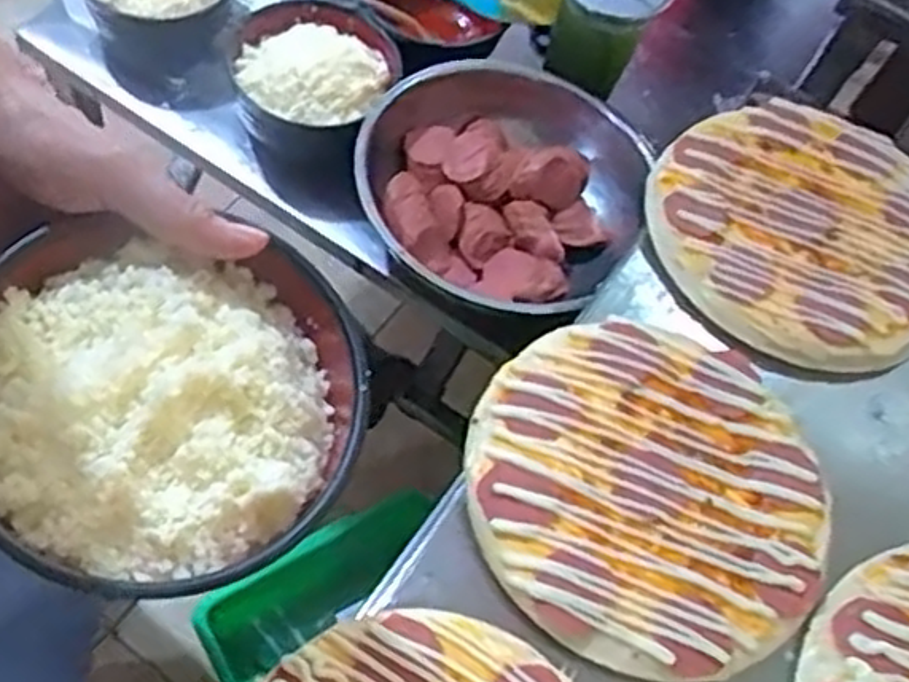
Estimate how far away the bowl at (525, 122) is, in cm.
78.0
